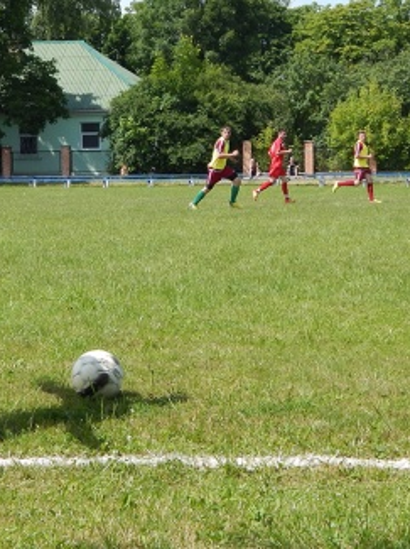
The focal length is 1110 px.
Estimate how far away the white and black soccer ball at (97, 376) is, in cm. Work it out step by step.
Edges: (70, 374), (123, 374)
True size ~ 29.1 cm
Apparent size = 123 - 70 = 53 px
Depth = focal length * true size / apparent size = 1110 * 29.1 / 53 = 609.5 cm
